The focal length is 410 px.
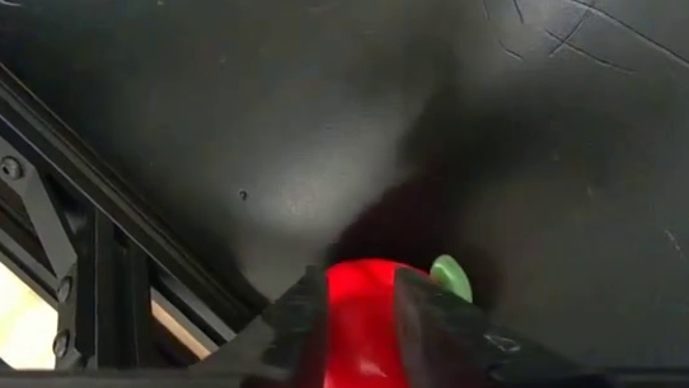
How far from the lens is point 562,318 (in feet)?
0.486

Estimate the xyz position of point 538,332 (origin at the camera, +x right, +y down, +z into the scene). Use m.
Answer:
(0.071, 0.051, 0.152)

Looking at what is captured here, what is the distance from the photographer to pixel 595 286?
0.141 m

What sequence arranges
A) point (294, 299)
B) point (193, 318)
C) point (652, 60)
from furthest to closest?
point (193, 318) → point (652, 60) → point (294, 299)

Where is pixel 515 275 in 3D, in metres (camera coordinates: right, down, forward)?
(0.059, 0.028, 0.145)

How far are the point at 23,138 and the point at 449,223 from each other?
16.3 centimetres

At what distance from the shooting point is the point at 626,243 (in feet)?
0.438

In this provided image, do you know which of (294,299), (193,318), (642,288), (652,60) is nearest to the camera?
(294,299)

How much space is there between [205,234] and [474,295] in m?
0.109

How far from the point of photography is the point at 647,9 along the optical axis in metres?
0.110

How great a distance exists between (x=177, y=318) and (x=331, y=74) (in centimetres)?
11.5

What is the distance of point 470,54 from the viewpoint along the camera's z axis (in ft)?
0.402

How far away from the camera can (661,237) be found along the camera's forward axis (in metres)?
0.130

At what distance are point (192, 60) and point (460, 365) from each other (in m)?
0.127

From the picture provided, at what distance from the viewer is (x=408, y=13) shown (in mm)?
122

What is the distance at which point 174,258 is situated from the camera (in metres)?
0.166

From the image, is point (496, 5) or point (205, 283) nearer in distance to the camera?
point (496, 5)

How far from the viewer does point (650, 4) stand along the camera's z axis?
110 mm

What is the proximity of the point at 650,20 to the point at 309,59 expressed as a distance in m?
0.092

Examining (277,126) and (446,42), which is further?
(277,126)

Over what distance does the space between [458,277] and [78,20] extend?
162mm

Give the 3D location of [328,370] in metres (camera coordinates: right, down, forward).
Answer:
(-0.004, 0.043, 0.099)

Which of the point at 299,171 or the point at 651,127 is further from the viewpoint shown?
the point at 299,171
